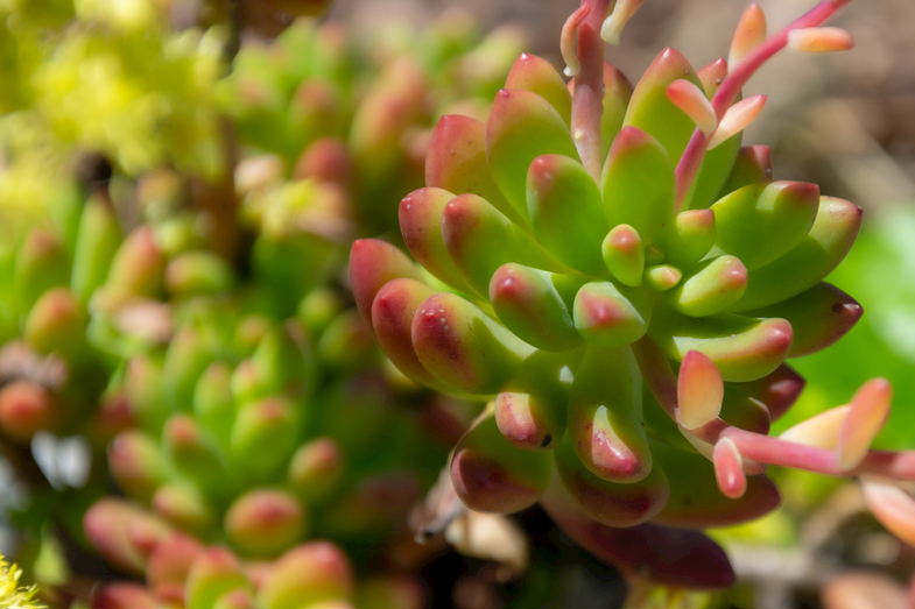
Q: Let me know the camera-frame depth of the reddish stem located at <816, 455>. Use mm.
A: Approx. 138 mm.
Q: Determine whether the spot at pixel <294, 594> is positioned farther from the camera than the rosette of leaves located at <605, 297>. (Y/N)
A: Y.
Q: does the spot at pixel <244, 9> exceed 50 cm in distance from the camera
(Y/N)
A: N.
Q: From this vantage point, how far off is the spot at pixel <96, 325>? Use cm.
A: Approx. 22 cm.
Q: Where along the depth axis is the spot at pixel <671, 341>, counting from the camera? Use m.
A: Approx. 0.16 m.
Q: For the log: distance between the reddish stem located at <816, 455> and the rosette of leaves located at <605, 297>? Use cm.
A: Approx. 3 cm.
